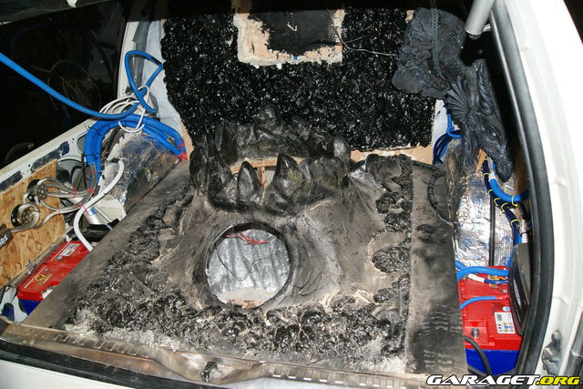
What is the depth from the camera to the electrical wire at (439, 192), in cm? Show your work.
Opposite edges: (435, 167), (441, 219)
Actual size parallel to the image plane ≈ 19.3 cm
Size in the image = √((441 − 435)² + (219 − 167)²) = 52 px
Focal length ≈ 440 px
Distance = focal length × actual size / size in the image = 440 × 19.3 / 52 = 163.3 cm
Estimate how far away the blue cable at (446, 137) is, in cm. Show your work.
Opposite edges: (451, 116), (433, 164)
Actual size parallel to the image plane ≈ 22.3 cm
Size in the image = √((451 − 433)² + (164 − 116)²) = 51 px
Distance = focal length × actual size / size in the image = 440 × 22.3 / 51 = 192.4 cm
